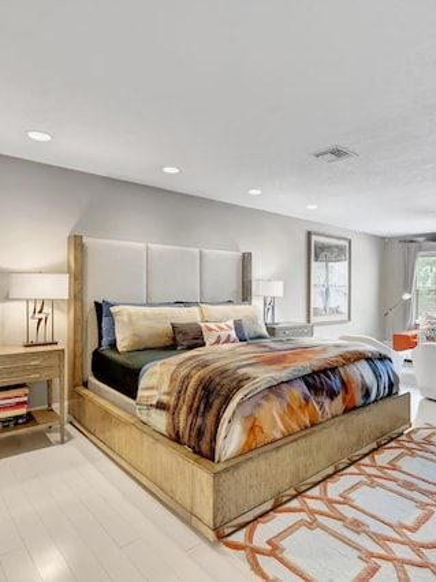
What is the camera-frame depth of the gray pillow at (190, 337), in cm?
343.4
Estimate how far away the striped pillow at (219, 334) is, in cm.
349.8
